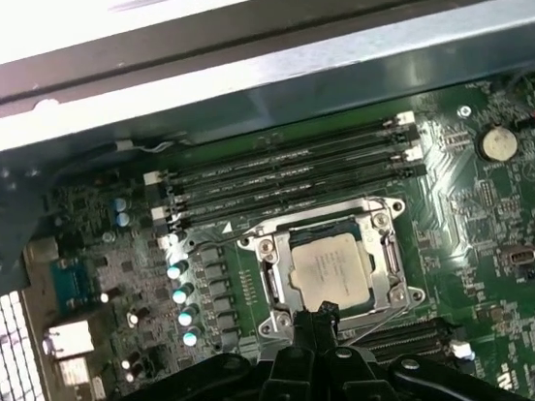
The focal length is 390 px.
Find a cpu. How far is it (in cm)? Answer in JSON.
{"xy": [327, 266], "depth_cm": 22.6}
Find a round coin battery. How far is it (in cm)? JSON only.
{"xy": [495, 141], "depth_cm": 22.6}
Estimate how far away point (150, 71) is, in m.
0.084
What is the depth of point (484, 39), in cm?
8.5
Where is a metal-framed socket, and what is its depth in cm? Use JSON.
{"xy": [387, 255], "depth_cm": 22.8}
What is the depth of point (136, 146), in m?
0.202
